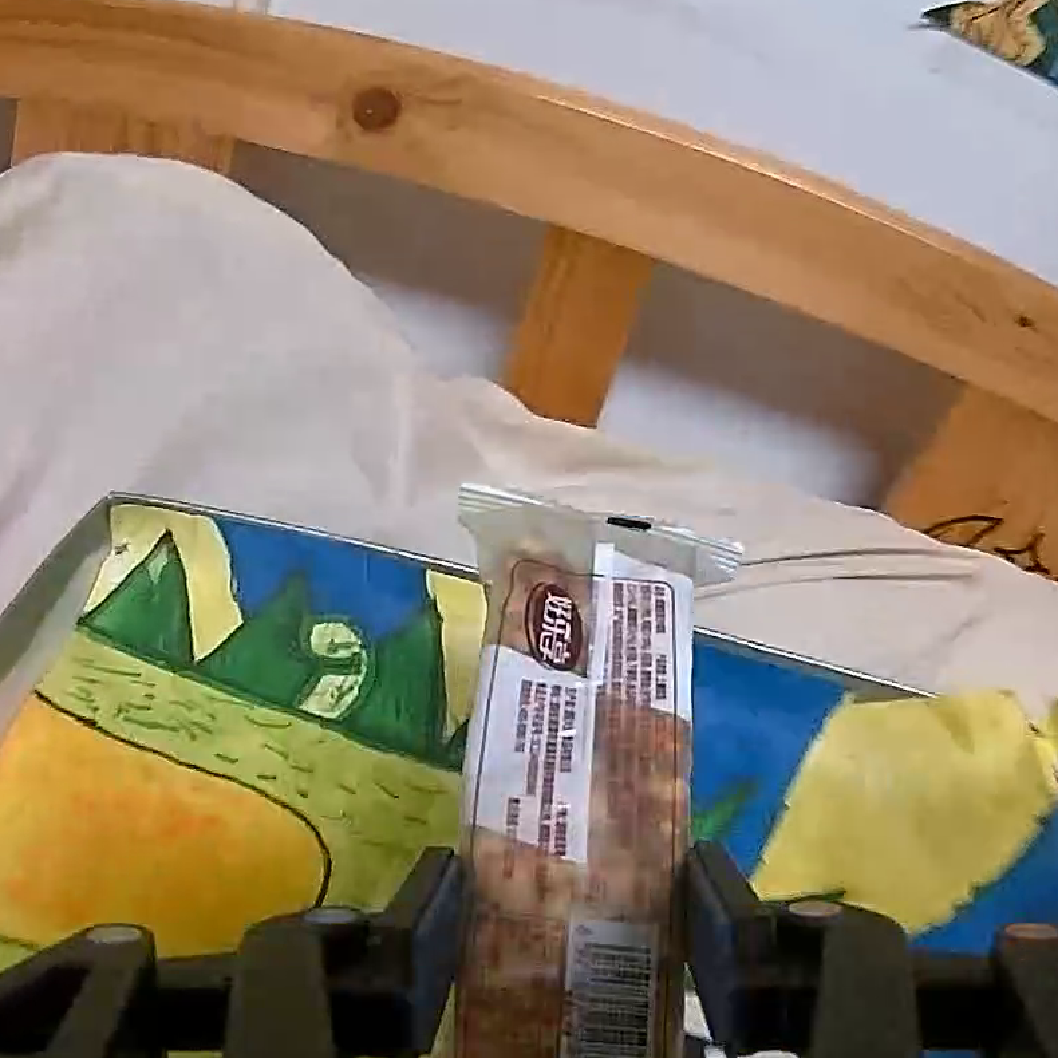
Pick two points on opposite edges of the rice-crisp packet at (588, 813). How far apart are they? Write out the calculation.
True size ≈ 3.7 cm
Endpoints: (463, 810), (688, 817)
Size in the image = √((688 - 463)² + (817 - 810)²) = 225 px
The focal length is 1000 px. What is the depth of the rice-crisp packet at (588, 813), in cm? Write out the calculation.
Depth = focal length · true size / size in the image = 1000 · 3.7 / 225 = 16.4 cm
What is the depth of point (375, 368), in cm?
36.2
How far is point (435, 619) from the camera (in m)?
0.34
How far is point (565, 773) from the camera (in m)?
0.16
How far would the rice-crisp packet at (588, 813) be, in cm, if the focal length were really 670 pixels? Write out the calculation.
Depth = focal length · true size / size in the image = 670 · 3.7 / 225 = 11.0 cm
